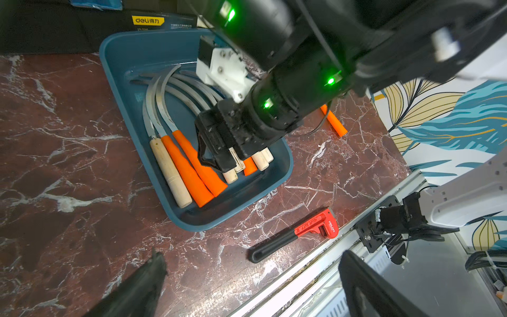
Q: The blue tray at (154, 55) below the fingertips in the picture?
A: No
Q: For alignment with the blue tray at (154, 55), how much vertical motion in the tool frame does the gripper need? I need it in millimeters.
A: Up 101 millimetres
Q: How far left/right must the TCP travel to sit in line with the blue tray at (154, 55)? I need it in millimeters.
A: Left 202 millimetres
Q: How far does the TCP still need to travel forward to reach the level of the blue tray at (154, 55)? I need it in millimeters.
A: Around 352 millimetres
